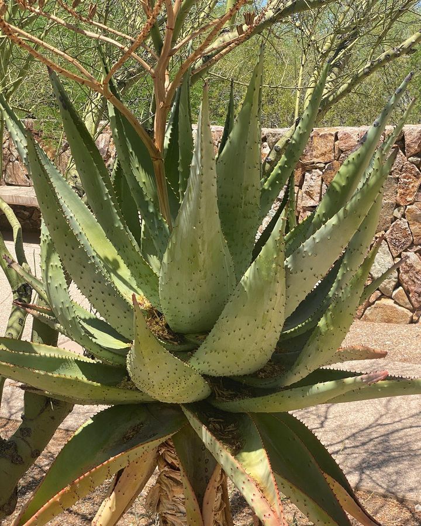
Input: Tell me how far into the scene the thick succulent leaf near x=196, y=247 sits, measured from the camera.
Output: 197.1 centimeters.
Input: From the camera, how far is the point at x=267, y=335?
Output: 195.8 centimeters.
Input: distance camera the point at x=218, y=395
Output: 205.7 centimeters.
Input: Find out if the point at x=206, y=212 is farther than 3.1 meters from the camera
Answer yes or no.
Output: No.
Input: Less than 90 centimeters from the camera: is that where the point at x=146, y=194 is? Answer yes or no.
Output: No.
